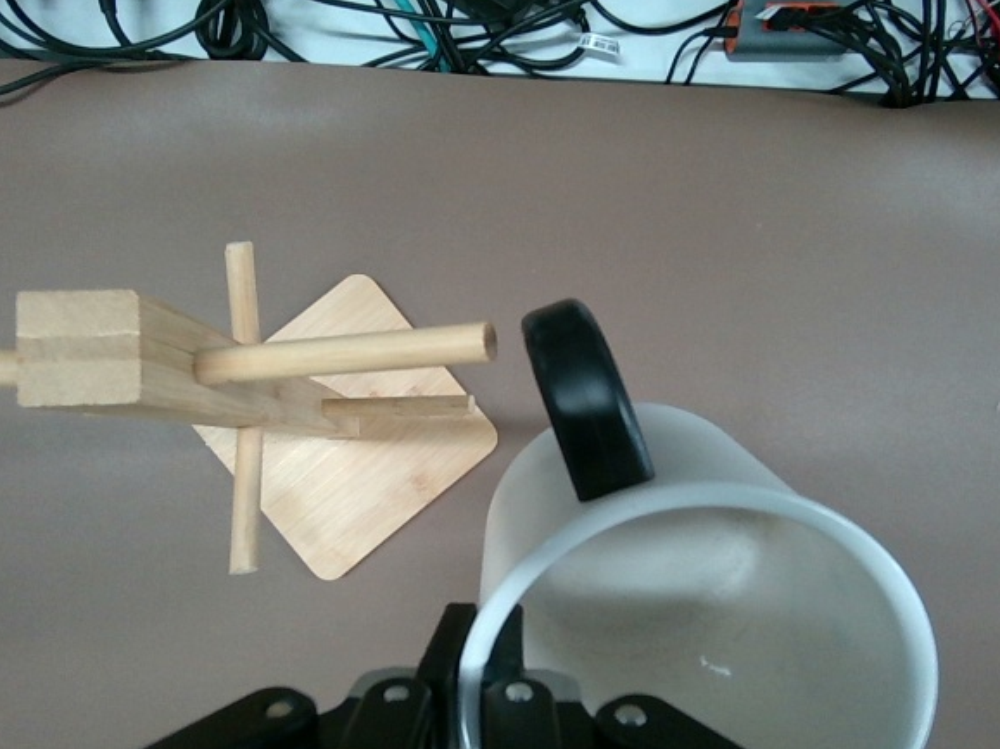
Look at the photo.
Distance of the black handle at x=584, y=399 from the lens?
Somewhere near 0.13 m.
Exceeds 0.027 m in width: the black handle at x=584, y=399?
no
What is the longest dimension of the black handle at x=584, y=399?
Probably 0.04 m.
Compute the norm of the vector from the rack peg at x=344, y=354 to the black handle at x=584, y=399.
It comes to 0.06 m.
